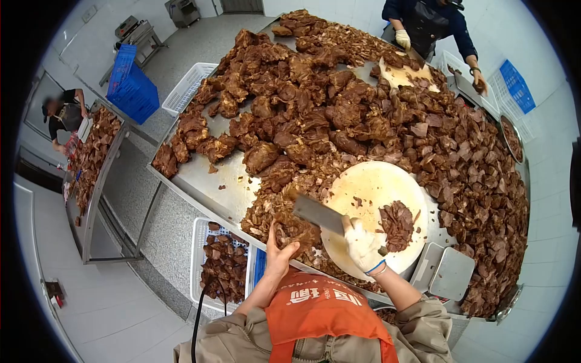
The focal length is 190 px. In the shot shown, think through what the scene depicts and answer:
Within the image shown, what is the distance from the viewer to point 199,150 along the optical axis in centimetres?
67.2

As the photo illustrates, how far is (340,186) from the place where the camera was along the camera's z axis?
64.6cm

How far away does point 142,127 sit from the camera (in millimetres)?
1745

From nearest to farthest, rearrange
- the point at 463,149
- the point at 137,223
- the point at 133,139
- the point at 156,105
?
1. the point at 463,149
2. the point at 137,223
3. the point at 133,139
4. the point at 156,105

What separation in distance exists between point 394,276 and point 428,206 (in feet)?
1.448

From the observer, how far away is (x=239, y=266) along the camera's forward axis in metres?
1.089

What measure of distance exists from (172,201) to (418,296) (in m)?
1.964

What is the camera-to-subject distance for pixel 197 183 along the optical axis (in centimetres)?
68.2

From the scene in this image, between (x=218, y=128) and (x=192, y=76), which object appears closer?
(x=218, y=128)

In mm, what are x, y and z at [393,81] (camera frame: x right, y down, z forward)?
(466, -512, 749)

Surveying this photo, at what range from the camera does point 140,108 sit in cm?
151.2

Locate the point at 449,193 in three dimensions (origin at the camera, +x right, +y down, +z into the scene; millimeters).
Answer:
(614, 41, 588)

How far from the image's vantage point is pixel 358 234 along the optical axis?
421 mm

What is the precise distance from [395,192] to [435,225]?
0.251 metres

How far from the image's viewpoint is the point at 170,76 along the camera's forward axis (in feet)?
6.268

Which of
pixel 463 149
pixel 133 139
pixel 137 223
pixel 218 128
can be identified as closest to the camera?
pixel 463 149

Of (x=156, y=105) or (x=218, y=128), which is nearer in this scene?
(x=218, y=128)

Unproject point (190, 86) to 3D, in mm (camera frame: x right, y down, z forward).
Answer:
(-1171, -1038, 1530)

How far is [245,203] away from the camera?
65.7 cm

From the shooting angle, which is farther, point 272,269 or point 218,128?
point 218,128

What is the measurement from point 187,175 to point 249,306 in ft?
1.954

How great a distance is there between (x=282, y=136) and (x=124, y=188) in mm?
2318

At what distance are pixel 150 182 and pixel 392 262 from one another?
228.3 cm
